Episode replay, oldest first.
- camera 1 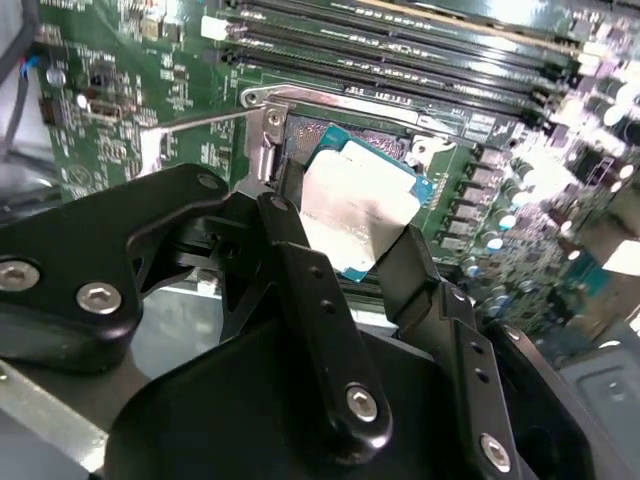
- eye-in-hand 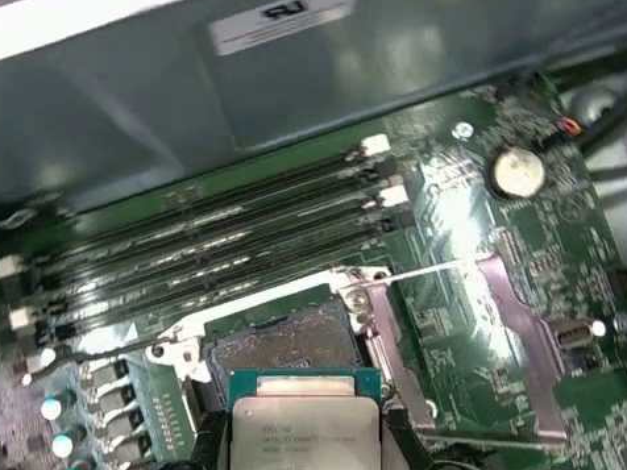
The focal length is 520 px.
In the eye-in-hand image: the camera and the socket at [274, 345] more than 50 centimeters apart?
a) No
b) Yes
a) No
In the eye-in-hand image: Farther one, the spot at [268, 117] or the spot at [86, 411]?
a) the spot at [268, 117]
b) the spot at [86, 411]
b) the spot at [86, 411]
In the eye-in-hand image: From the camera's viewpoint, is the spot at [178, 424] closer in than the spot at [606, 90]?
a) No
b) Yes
b) Yes
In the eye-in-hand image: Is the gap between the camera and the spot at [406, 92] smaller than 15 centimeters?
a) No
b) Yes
a) No
